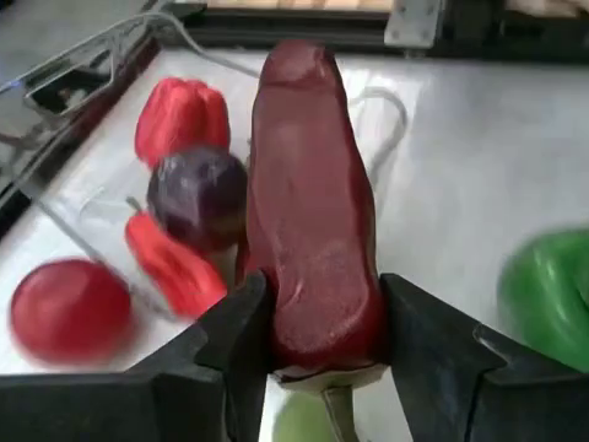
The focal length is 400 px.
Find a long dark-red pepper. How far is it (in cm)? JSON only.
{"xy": [311, 221], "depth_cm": 10.6}
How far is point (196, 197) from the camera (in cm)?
22.4
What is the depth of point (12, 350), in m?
0.272
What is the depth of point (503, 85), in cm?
36.4
